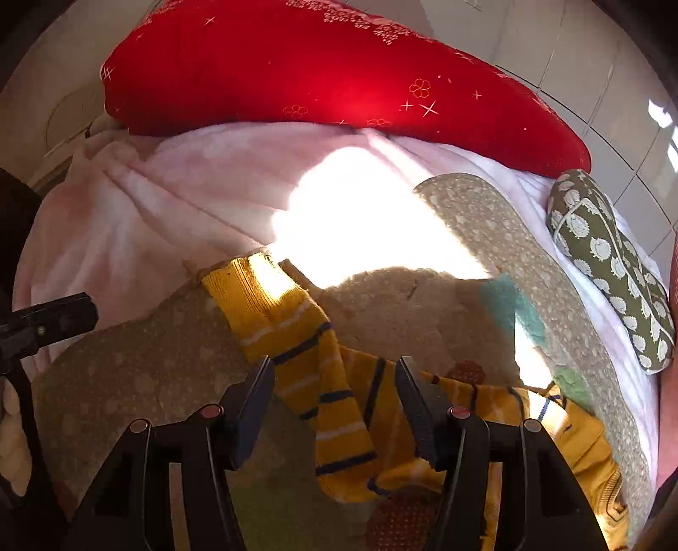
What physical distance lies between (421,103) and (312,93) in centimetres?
14.8

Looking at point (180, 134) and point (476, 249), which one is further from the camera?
point (180, 134)

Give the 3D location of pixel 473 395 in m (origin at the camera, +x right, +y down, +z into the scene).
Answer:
(0.097, 0.074, 0.155)

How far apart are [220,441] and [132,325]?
16.4cm

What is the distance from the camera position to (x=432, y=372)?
177mm

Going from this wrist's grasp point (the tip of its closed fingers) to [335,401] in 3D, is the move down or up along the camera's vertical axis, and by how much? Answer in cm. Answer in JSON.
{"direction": "down", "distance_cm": 2.7}

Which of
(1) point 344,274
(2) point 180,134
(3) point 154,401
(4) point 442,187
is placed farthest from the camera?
(2) point 180,134

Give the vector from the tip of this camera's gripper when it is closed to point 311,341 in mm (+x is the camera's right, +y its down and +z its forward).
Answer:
(-17, -3, 41)

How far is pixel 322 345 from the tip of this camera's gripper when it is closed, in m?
0.04

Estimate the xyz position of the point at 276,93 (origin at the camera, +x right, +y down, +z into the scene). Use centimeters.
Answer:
(-8.0, -26.7, 27.1)

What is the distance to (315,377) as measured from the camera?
160 millimetres

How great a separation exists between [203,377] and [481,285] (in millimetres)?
247

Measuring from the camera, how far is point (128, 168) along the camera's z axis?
0.862 ft

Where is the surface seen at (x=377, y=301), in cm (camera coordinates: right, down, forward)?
(3.3, 0.8, 20.2)

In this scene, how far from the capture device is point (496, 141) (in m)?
0.31

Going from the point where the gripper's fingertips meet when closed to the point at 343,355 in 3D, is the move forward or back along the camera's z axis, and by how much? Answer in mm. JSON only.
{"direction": "forward", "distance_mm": 40}

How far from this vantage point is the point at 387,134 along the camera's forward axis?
34.0 cm

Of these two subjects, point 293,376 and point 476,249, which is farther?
point 476,249

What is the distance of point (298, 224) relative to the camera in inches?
9.30

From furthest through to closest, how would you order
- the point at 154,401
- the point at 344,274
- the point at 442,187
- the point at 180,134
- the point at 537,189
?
the point at 537,189 > the point at 180,134 > the point at 442,187 > the point at 344,274 > the point at 154,401

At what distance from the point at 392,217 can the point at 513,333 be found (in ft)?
0.54

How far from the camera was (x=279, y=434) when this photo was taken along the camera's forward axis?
14.8cm

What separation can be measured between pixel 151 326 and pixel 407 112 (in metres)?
0.39

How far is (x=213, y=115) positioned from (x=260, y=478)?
0.43 meters

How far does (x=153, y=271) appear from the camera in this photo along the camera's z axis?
19.0cm

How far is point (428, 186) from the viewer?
0.26 metres

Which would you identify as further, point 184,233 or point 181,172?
point 181,172
